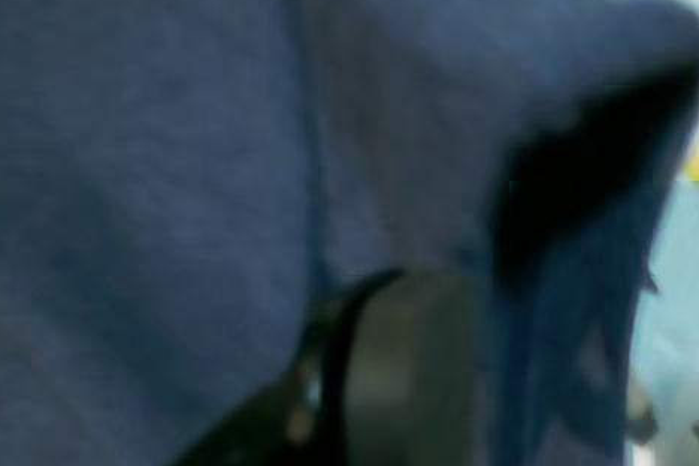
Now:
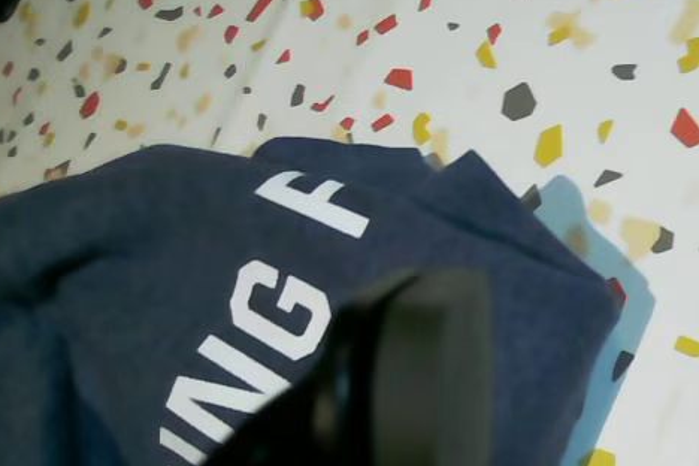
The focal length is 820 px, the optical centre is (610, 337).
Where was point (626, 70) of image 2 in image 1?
out of view
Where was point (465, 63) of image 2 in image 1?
out of view
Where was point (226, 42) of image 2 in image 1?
out of view
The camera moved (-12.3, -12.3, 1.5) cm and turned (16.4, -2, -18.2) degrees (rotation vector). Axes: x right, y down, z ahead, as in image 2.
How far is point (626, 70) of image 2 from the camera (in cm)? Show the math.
In image 1: out of view, so can't triangulate
Depth by eye ~ 26.8 cm
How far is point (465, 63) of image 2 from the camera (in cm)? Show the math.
In image 1: out of view, so can't triangulate
Depth by eye ~ 29.5 cm
